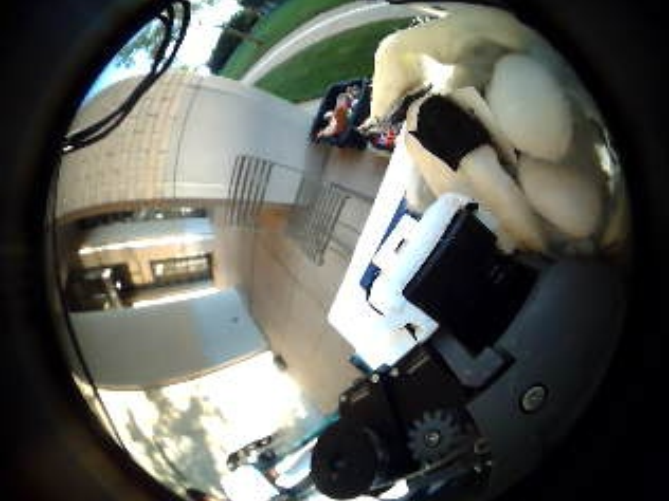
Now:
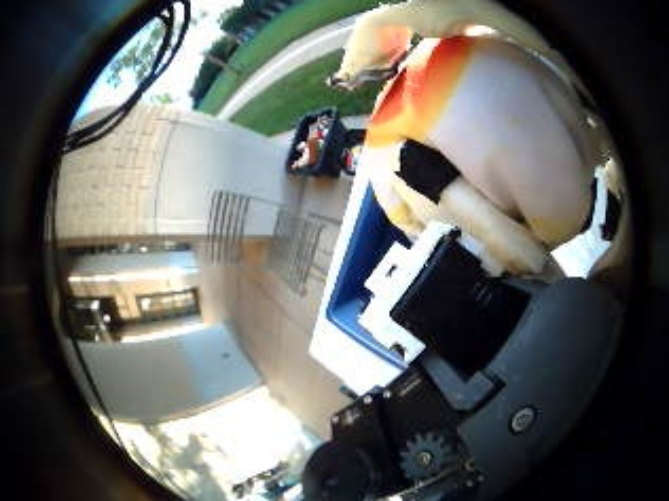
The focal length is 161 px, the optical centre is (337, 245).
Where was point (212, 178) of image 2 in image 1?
[234, 143]
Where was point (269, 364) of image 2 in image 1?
[277, 330]
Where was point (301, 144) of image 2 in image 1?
[328, 113]
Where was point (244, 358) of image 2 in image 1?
[253, 323]
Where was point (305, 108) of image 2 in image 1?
[334, 78]
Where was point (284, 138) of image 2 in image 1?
[311, 106]
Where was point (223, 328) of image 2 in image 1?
[234, 293]
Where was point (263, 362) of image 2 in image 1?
[271, 328]
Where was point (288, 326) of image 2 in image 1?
[300, 294]
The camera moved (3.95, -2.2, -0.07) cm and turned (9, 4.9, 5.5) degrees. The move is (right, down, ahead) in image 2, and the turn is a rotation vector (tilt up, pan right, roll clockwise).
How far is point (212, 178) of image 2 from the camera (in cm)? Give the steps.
Match in image 1: (234, 143)
Lens distortion: too large to triangulate
Estimated depth ≈ 86.1 cm
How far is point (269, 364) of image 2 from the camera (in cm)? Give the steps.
Match in image 1: (277, 330)
Lens distortion: too large to triangulate
Estimated depth ≈ 208.7 cm
